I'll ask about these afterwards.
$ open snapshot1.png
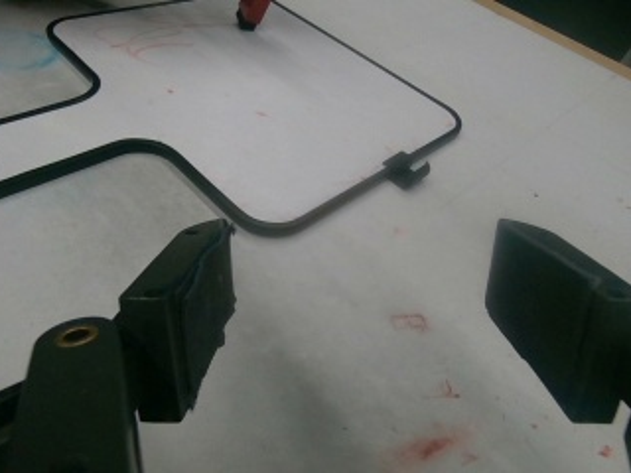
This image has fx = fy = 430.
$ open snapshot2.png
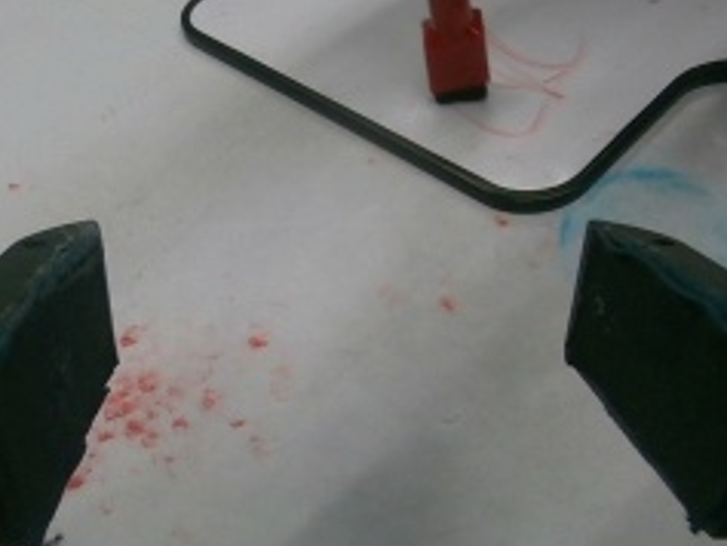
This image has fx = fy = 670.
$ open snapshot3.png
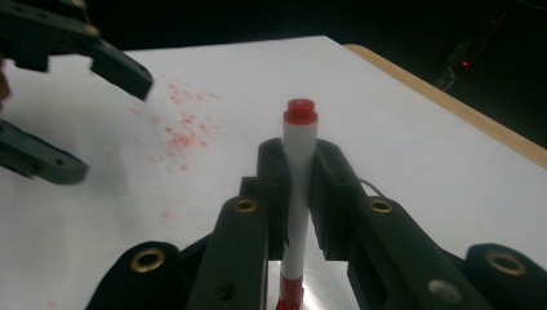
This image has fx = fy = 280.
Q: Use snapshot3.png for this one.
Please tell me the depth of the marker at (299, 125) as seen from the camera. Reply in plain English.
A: Its depth is about 8.8 centimetres.
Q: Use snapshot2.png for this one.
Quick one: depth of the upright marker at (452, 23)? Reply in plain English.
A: 18.1 centimetres or so.
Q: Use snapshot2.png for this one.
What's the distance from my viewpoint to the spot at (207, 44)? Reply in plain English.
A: It's roughly 23.0 centimetres from the lens.
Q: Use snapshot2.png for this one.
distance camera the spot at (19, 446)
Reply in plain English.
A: Roughly 7.5 centimetres from the viewpoint.
